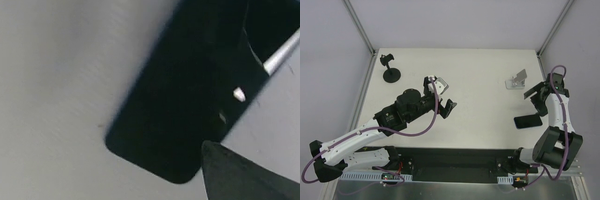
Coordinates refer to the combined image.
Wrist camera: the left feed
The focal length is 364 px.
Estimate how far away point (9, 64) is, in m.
0.261
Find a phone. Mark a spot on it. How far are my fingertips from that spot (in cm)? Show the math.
Where the fingertips would meet: at (96, 149), depth ~ 14.9 cm
Phone: at (210, 97), depth ~ 23.1 cm
Forward = object depth - fingertip depth = 23.1 - 14.9 = 8.2 cm
Right of the fingertips ~ 7.2 cm
Down from the fingertips ~ -2.3 cm
Total distance = sqrt(forward**2 + right**2 + down**2) = sqrt(8.2**2 + 7.2**2 + (-2.3)**2) = 11.2 cm
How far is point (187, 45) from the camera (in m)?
0.220
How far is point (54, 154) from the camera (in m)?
0.289
